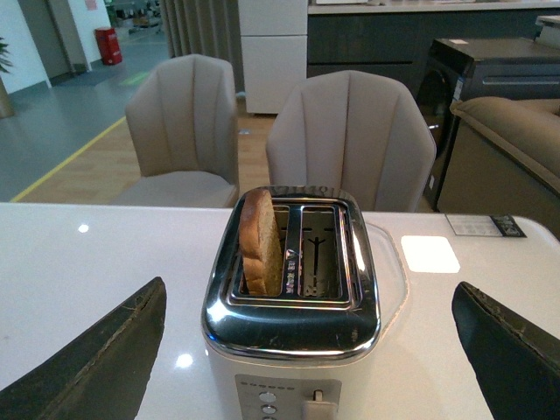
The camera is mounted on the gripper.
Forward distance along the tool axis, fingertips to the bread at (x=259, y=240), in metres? 0.194m
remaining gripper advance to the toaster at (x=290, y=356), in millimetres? 93mm
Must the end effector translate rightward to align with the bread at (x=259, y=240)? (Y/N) N
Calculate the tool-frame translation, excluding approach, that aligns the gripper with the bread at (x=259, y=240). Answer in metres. left 0.028m, down 0.115m
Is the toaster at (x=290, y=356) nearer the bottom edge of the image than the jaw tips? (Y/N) Y
